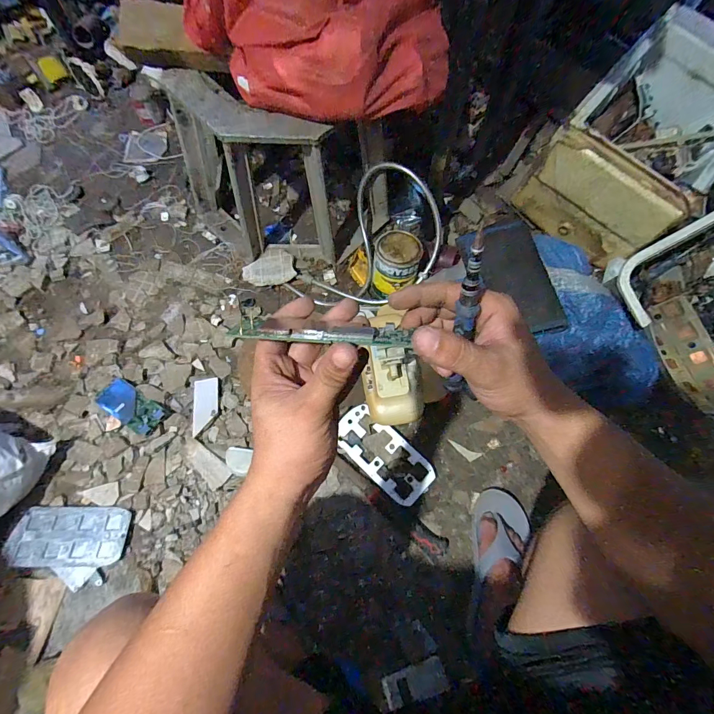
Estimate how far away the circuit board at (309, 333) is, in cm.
25.2
